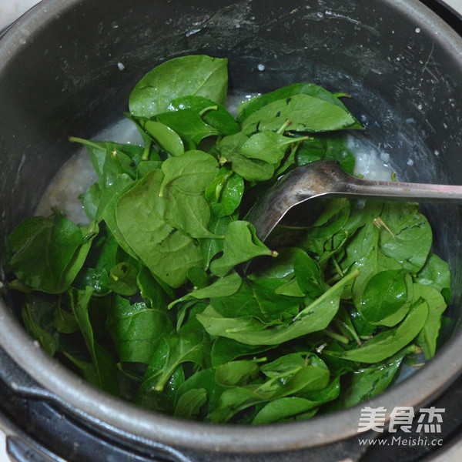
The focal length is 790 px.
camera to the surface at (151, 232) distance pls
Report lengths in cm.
35.8cm.
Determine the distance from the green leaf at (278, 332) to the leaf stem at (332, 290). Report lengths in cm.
3.1cm.
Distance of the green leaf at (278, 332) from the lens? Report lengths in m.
0.350m.
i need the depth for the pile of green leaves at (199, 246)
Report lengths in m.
0.378m.
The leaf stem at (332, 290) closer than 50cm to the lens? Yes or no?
Yes.
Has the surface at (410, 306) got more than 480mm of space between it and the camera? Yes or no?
No.
